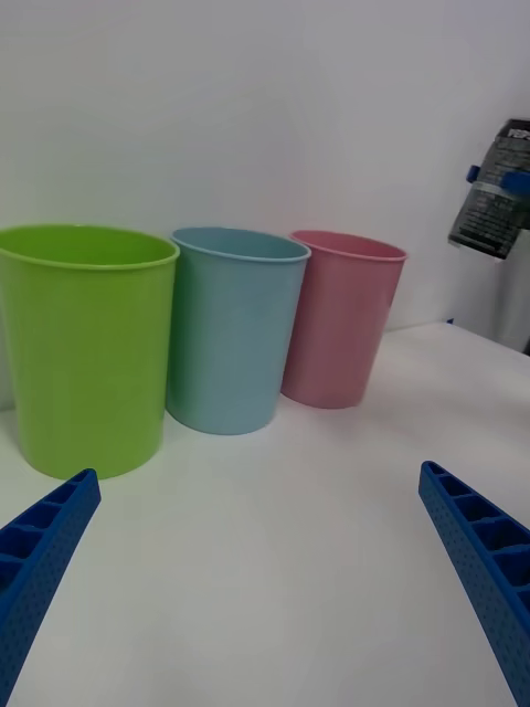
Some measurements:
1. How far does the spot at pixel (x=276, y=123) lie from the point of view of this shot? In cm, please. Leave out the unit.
58.5
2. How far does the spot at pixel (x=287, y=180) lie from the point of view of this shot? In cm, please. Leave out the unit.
63.2
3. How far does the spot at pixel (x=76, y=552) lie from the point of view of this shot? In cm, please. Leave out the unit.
35.7
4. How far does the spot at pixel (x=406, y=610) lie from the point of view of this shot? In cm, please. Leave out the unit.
35.0
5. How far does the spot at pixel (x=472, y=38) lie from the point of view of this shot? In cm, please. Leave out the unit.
73.2
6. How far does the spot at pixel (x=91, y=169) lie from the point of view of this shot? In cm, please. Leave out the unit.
47.7
